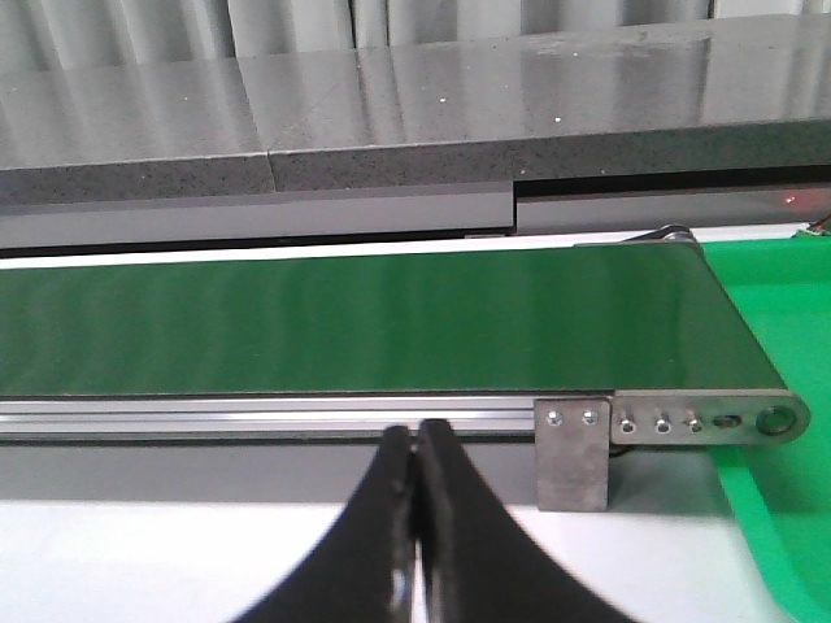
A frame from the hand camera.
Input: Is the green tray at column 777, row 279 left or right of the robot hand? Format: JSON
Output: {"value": "right"}
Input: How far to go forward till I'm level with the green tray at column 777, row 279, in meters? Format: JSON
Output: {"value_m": 0.337}
